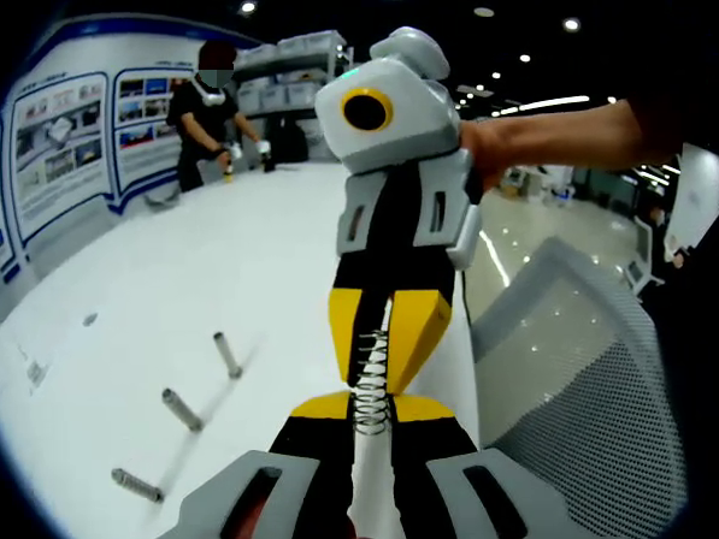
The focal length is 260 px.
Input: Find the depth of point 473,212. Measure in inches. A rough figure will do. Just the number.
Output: 4
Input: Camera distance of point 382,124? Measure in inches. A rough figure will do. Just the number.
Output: 5
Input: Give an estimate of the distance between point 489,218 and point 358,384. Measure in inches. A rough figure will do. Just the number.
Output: 141
